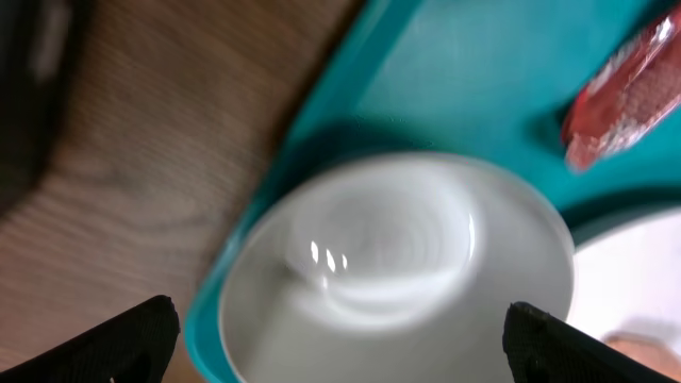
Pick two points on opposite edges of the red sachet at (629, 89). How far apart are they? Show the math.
Physical size ≈ 2.8 cm
Opposite edges: (606, 64), (658, 121)
Size in pixels = √((658 - 606)² + (121 - 64)²) = 77 px
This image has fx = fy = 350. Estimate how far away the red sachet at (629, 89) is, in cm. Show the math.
Depth = focal length × physical size / size in pixels = 350 × 2.8 / 77 = 12.7 cm
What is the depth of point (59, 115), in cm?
12.7
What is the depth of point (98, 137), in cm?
13.3
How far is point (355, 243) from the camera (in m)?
0.15
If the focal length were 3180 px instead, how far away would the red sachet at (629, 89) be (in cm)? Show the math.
Depth = focal length × physical size / size in pixels = 3180 × 2.8 / 77 = 115.6 cm
